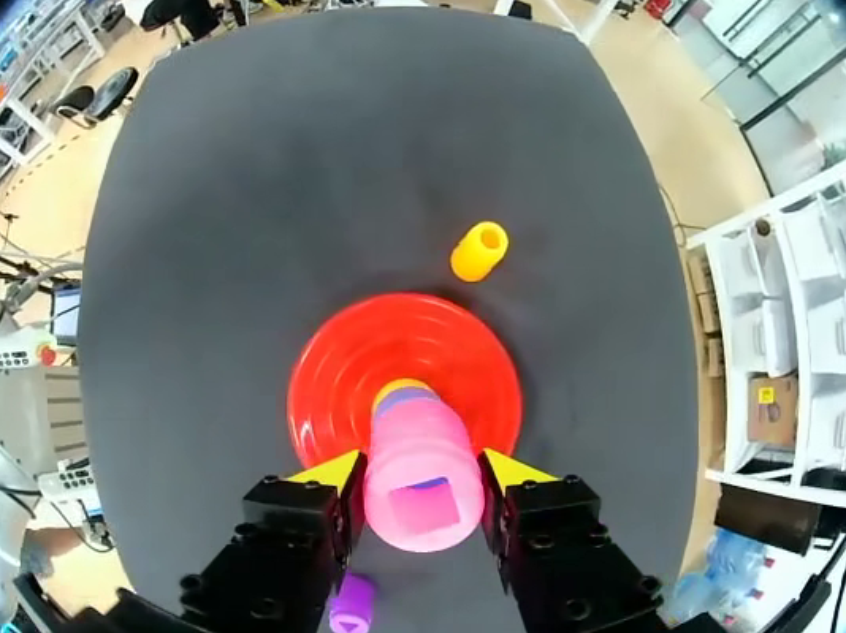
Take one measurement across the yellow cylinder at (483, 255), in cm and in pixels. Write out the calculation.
Real size ≈ 2.8 cm
Opposite edges: (464, 238), (495, 265)
Apparent size = √((495 - 464)² + (265 - 238)²) = 41 px
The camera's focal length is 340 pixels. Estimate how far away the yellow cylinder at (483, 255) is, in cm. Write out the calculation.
Depth = focal length × real size / apparent size = 340 × 2.8 / 41 = 23.2 cm
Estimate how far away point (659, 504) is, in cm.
27.5
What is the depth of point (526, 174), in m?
0.283
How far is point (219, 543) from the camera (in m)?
0.210
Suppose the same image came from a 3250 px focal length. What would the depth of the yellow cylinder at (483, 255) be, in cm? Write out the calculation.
Depth = focal length × real size / apparent size = 3250 × 2.8 / 41 = 222.0 cm
